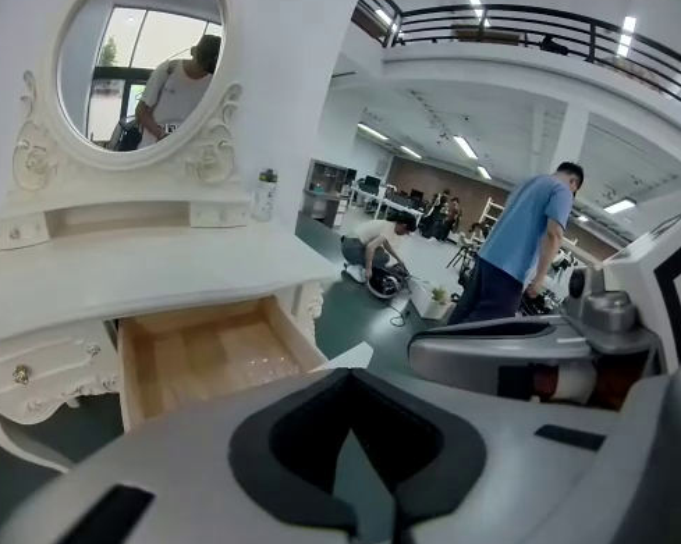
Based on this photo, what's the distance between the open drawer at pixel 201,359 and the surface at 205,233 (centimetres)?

33.1

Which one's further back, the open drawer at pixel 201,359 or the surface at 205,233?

surface at 205,233

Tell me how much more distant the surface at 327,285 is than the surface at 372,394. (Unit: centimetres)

185.6

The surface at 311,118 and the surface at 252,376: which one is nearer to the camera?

surface at 252,376

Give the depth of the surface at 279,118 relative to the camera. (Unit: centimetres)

61.6

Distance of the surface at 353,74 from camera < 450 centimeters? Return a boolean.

True

